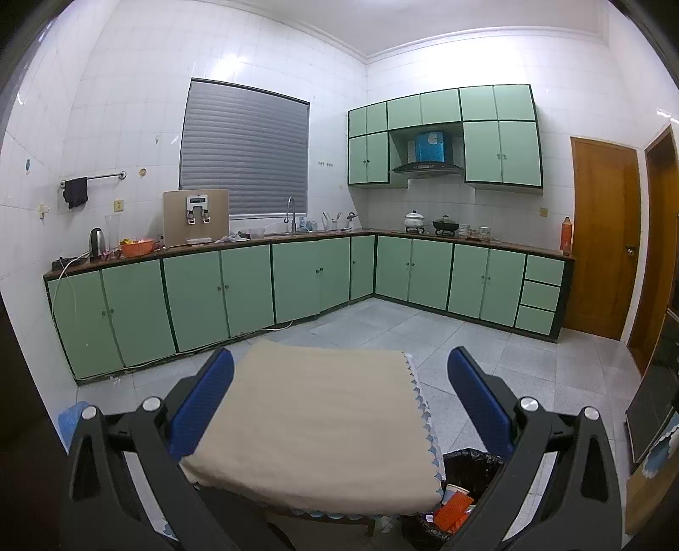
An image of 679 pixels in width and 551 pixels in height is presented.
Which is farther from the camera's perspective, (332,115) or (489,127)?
(332,115)

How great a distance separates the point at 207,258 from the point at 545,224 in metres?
3.06

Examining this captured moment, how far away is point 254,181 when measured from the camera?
2.32m

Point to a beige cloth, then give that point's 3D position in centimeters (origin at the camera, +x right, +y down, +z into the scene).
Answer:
(314,428), at (-6.1, 34.3, 52.5)

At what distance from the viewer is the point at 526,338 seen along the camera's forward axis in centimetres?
189.4

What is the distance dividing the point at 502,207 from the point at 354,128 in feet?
6.66

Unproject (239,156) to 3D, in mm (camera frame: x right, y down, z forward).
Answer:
(-959, -1151, 2143)

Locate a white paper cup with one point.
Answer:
[448,492]

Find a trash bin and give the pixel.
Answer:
(471, 462)

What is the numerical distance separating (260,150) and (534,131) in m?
2.62

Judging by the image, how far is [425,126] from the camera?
2358mm

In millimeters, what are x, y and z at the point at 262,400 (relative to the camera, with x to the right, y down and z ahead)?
(-208, 320, 611)

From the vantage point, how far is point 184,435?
6.8cm

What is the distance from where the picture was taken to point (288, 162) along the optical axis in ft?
8.37

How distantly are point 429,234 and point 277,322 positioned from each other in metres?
1.77

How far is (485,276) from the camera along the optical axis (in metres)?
2.14

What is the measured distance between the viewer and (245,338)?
6.442 feet

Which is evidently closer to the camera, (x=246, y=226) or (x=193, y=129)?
(x=193, y=129)

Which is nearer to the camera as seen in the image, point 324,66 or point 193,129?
point 193,129

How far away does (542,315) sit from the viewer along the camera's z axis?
1.77 m
